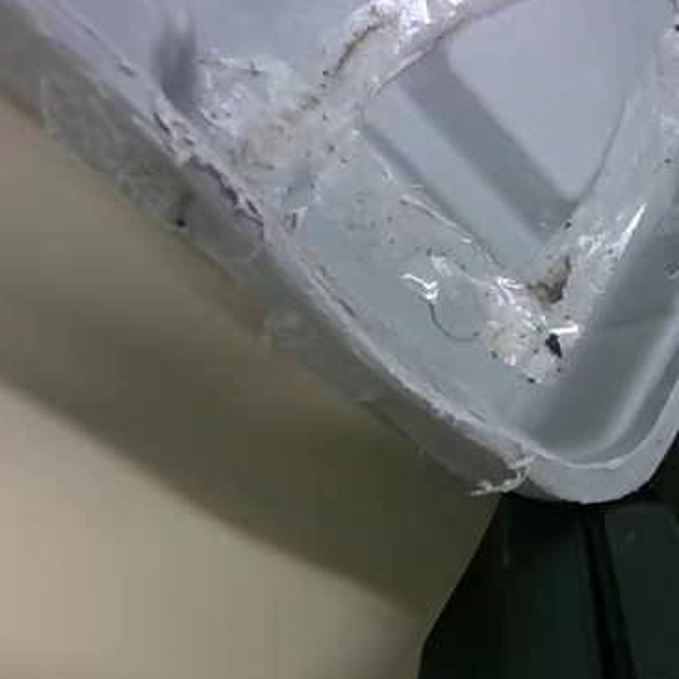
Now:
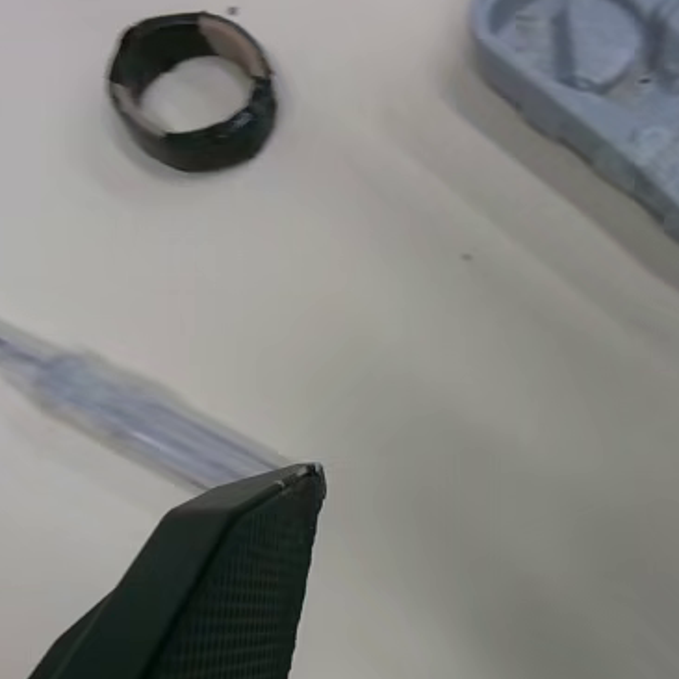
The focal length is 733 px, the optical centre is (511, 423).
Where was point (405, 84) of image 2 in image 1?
out of view
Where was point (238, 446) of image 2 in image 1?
out of view
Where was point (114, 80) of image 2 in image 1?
out of view
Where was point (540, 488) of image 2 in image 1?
out of view
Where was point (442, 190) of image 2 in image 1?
out of view
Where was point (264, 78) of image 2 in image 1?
out of view
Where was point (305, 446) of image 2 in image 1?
out of view
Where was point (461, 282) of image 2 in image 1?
out of view
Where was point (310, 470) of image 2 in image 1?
on the gripper
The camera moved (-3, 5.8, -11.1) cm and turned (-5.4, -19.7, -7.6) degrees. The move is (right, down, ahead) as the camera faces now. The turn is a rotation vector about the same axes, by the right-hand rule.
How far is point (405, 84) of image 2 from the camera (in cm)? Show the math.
Match in image 1: out of view, so can't triangulate
Depth by eye ≈ 20.9 cm
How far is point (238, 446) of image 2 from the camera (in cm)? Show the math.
Match in image 1: out of view, so can't triangulate
Depth by eye ≈ 18.2 cm
